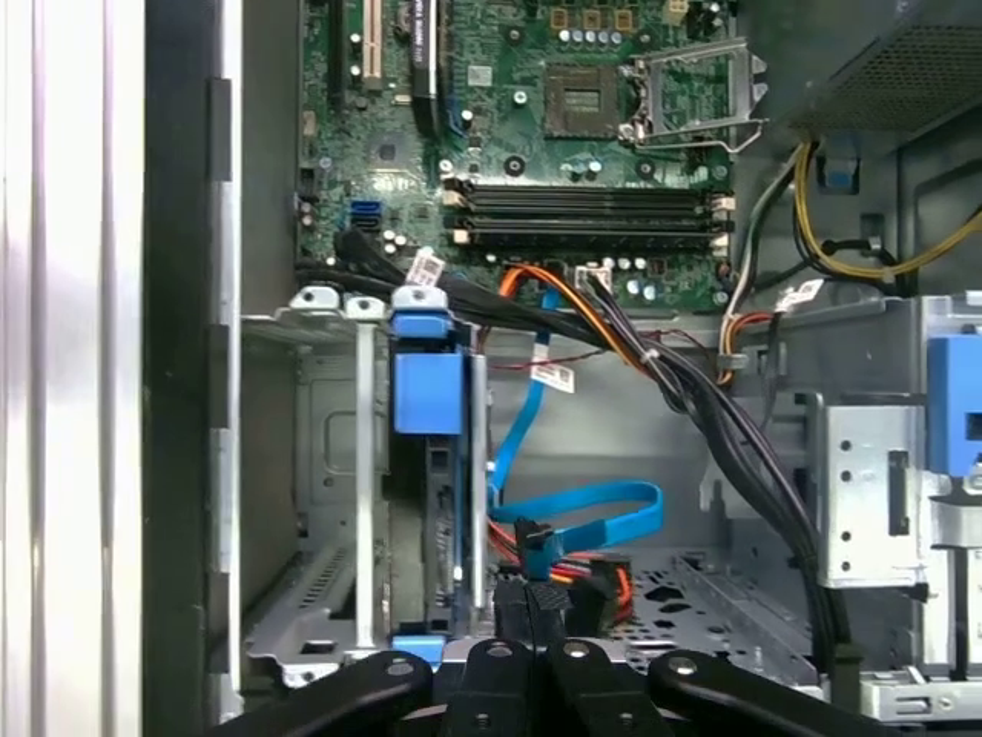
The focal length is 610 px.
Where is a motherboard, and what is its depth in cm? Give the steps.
Location: (488, 134)
Edges: (301, 143), (731, 158)
Apparent size = √((731 - 301)² + (158 - 143)²) = 430 px
Physical size ≈ 24.3 cm
Distance = focal length × physical size / apparent size = 610 × 24.3 / 430 = 34.5 cm
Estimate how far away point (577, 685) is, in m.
0.105
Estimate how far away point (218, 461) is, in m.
0.186
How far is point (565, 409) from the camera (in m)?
0.363
